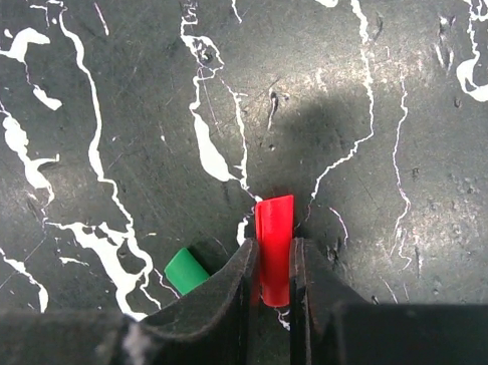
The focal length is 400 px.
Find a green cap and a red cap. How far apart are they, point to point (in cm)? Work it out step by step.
Green cap: at (185, 273), depth ≈ 14.6 cm
Red cap: at (274, 213), depth ≈ 14.0 cm
Difference across the image ≈ 4.0 cm
Depth difference = 14.6 - 14.0 = 0.6 cm
Total distance = √(difference across the image² + depth difference²) = √(4.0² + 0.6²) = 4.0 cm
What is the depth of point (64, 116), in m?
0.147
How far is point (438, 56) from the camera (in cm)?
13.9
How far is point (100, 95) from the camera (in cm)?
14.5
